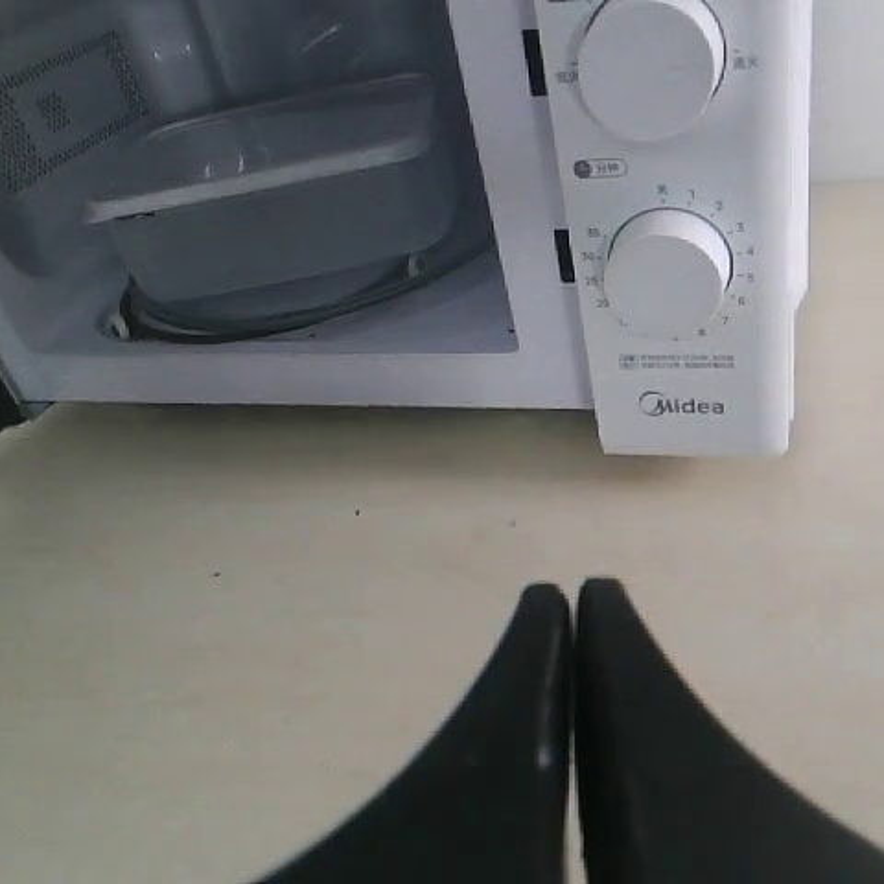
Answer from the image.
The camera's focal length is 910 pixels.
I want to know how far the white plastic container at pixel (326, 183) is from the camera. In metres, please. It's 0.459 m away.
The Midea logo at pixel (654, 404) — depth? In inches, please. Depth: 14.8 in.
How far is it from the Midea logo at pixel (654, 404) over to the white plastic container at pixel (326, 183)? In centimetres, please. 21.0 cm
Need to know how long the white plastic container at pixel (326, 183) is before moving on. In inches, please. Best guess, 7.0 in.
